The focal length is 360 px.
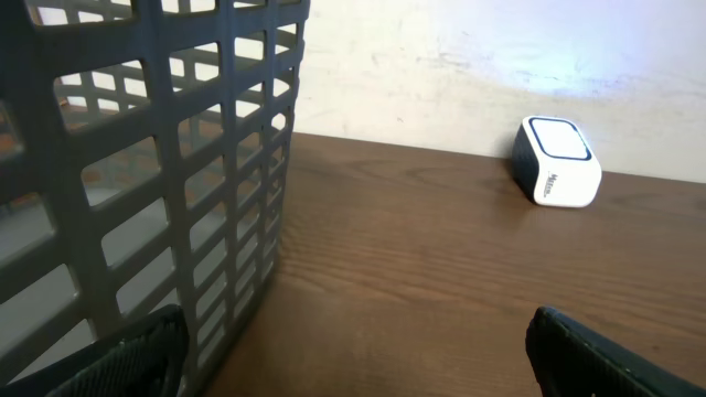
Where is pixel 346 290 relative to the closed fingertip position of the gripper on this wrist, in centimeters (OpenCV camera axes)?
(-0.6, 4.9, 23.0)

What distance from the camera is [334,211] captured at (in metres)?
0.429

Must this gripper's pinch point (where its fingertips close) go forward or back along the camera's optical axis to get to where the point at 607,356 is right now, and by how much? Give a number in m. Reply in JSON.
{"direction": "back", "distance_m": 0.028}

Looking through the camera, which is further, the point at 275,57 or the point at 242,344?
the point at 242,344

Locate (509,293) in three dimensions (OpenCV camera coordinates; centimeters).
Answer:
(14.9, 9.1, 34.4)

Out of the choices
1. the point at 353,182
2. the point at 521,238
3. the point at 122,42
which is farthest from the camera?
the point at 353,182

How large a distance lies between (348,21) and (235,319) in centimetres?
45.3

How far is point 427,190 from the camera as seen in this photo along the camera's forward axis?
19.56 inches

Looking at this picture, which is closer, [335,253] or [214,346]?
[214,346]

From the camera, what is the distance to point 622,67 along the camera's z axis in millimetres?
518

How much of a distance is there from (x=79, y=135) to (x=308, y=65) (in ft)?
1.704

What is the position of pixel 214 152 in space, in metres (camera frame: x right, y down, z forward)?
(-0.059, -0.020, 0.150)

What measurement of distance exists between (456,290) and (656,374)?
0.948ft

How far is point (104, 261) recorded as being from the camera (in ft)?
0.358

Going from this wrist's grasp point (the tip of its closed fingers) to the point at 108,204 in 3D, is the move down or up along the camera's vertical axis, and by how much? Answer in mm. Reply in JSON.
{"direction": "up", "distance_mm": 32}

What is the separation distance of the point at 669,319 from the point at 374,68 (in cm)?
47.2

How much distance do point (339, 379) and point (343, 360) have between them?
0.016 m

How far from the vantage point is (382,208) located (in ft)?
1.457

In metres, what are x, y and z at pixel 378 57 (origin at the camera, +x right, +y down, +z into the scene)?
(0.038, -0.218, 0.550)

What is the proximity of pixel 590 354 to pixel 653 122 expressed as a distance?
65.8cm

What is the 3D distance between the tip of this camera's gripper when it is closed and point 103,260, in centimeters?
7.8

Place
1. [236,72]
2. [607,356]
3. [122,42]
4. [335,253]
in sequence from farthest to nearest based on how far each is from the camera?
[335,253] > [236,72] > [122,42] > [607,356]

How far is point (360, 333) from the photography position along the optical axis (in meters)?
0.288

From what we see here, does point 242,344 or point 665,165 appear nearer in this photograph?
point 242,344

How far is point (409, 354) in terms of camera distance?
0.910 ft

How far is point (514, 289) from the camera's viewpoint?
13.79 inches

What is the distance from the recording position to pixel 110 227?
10.7 cm
